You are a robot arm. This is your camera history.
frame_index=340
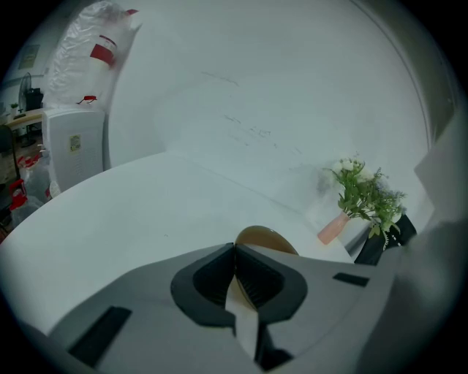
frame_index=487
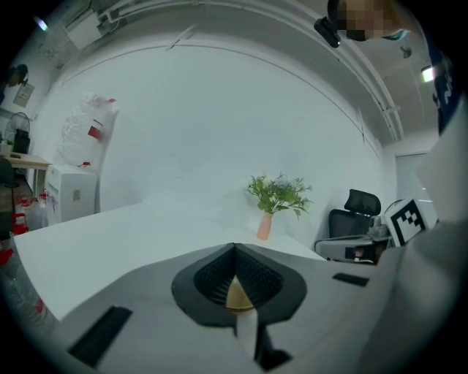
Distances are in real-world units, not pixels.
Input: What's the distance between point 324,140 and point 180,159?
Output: Approx. 110.8 cm.
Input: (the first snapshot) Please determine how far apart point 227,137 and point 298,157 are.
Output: Approx. 25.5 cm.
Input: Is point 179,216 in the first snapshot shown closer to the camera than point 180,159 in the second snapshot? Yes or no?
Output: Yes.
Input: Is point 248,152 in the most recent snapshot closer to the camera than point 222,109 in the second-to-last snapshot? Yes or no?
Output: No.
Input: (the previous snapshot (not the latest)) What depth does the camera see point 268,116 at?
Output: Approx. 29.9 cm.
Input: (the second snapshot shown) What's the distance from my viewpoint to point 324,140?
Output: Approx. 73.2 cm.
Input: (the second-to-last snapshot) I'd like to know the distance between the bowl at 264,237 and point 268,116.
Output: Approx. 33.9 cm.
